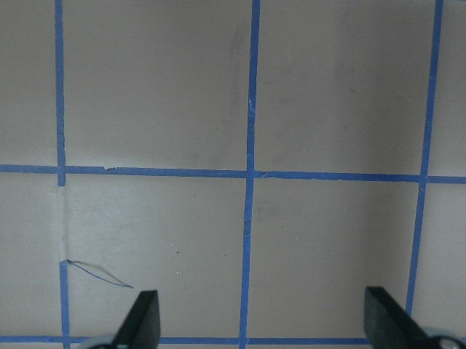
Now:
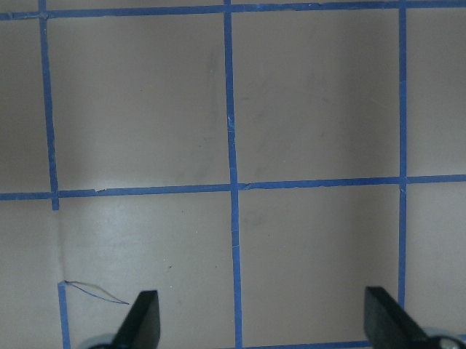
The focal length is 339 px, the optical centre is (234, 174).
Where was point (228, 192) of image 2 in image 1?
[244, 179]
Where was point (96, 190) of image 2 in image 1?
[105, 168]
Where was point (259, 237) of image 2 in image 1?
[272, 227]
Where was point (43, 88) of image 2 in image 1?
[55, 55]
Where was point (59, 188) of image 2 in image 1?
[66, 163]
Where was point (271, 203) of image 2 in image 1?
[287, 193]
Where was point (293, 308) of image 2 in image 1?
[300, 302]
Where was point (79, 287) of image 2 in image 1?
[82, 267]
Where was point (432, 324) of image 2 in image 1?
[435, 325]
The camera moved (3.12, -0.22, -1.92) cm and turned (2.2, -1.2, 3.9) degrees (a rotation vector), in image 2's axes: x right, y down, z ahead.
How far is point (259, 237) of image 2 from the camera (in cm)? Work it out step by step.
Same point in image 1: (272, 227)
Lens distortion: small
With the camera's turn undone = (272, 227) rotated by (-2.2, 1.2, -3.9) degrees = (283, 238)
Disparity in x = 283 - 259 = 24 px
Pixels from centre = 283 - 234 = 49 px
Depth = (focal length * move right - pixels from centre * move ahead) / disparity = (339 * 3.12 - 49 * (-1.92)) / 24 = (1057.68 - (-94.08)) / 24 = 1151.76 / 24 = 48.0 cm
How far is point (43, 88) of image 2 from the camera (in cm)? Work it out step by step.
Same point in image 1: (55, 55)
Lens distortion: small
With the camera's turn undone = (55, 55) rotated by (-2.2, 1.2, -3.9) degrees = (59, 82)
Disparity in x = 59 - 43 = 16 px
Pixels from centre = 59 - 234 = -175 px
Depth = (focal length * move right - pixels from centre * move ahead) / disparity = (339 * 3.12 - (-175) * (-1.92)) / 16 = (1057.68 - 336) / 16 = 721.68 / 16 = 45.1 cm
